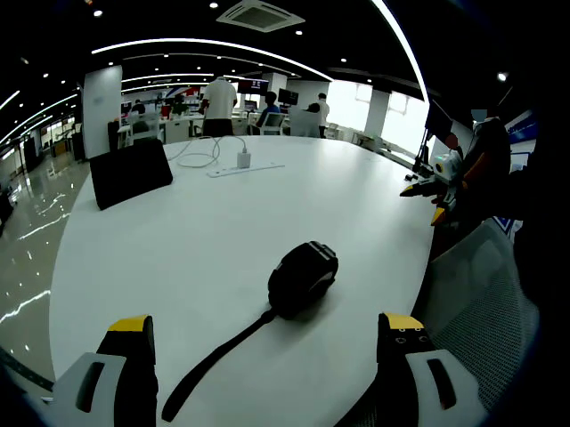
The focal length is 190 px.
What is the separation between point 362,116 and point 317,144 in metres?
5.058

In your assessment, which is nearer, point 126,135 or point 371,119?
point 126,135

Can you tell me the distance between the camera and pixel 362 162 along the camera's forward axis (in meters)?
1.075

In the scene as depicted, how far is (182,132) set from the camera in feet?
8.586

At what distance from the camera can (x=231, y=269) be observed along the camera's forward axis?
0.880 feet

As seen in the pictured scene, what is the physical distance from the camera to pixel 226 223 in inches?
14.08

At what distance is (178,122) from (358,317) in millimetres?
3360

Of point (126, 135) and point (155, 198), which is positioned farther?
point (126, 135)

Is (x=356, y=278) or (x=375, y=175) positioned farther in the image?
(x=375, y=175)

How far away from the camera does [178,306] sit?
0.203m

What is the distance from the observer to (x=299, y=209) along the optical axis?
438mm

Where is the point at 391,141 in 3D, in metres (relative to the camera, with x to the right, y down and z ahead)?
(3.412, -2.436, 4.365)

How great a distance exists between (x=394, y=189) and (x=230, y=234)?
774 mm

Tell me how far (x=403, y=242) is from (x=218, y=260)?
420 millimetres

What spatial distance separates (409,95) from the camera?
3.355 m

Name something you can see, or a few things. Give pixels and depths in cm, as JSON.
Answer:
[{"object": "tape measure", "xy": [303, 277], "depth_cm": 18.5}]

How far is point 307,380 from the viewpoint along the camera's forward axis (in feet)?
0.498

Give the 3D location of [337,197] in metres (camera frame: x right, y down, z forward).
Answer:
(0.184, -0.083, 0.532)
